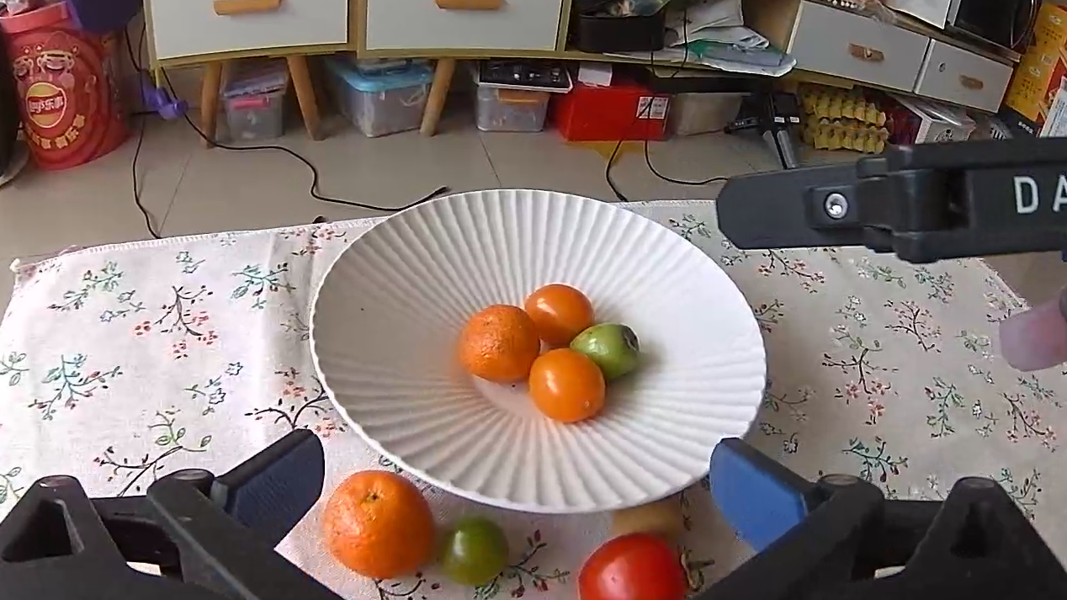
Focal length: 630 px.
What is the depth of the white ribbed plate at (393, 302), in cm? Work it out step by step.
Real size ≈ 20.1 cm
Edge pixels: (312, 312), (763, 390)
Size in the image = √((763 − 312)² + (390 − 312)²) = 458 px
Depth = focal length × real size / size in the image = 630 × 20.1 / 458 = 27.6 cm
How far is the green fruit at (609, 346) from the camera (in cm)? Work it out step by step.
Real size ≈ 2.8 cm
Edge pixels: (589, 328), (635, 369)
Size in the image = √((635 − 589)² + (369 − 328)²) = 62 px
Depth = focal length × real size / size in the image = 630 × 2.8 / 62 = 28.5 cm
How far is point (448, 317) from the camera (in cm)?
31.3
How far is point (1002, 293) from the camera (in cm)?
42.2
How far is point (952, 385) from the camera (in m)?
0.33
